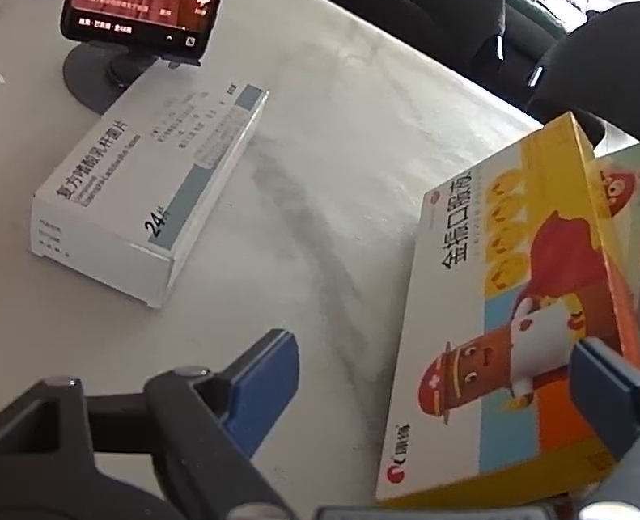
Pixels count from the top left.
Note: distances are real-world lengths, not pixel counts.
The straight-line distance between pixel [202, 100] and pixel [261, 213] is 6 cm.
The depth at pixel [202, 100] is 29 cm.
The distance between the lens and pixel [300, 326] is 26 cm.
Measured in 3D, the distance from pixel [627, 277] to pixel [617, 234] is 3 cm.
Comparing how far pixel [307, 131] and pixel [617, 234] are from the camera, the nearer is pixel [617, 234].
